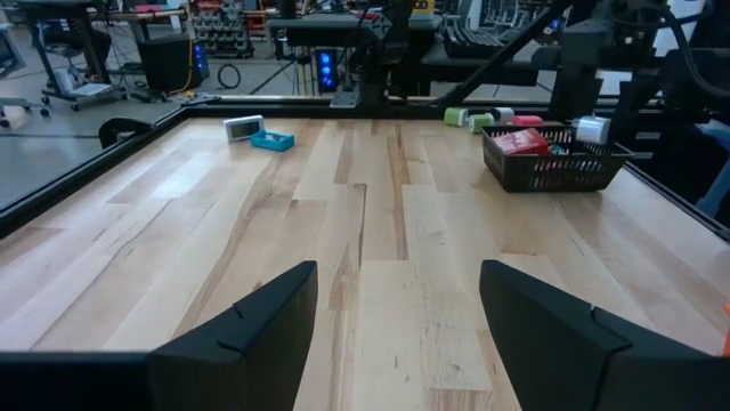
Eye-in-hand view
pixel (553,340) depth	7.2 centimetres
which nearer pixel (439,336) or pixel (556,147)	pixel (439,336)
how much farther pixel (249,48) is than pixel (639,101)	354.1 centimetres
